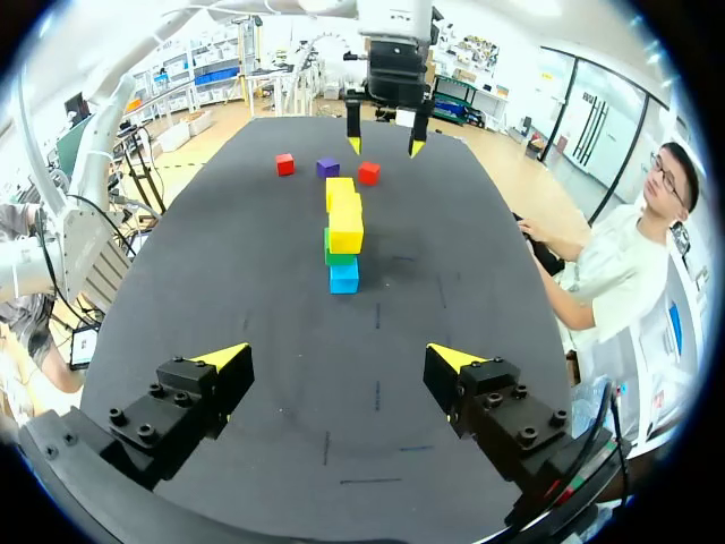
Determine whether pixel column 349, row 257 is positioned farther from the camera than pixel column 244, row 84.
no
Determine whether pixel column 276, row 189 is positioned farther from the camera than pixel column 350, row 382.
yes
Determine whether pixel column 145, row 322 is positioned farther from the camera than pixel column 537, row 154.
no
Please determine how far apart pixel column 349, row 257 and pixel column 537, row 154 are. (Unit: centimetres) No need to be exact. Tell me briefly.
About 390 centimetres apart.
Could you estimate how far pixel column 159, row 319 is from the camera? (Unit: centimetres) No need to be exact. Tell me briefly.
The depth is 23 centimetres.
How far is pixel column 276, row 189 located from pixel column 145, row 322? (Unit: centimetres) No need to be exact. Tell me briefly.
30 centimetres
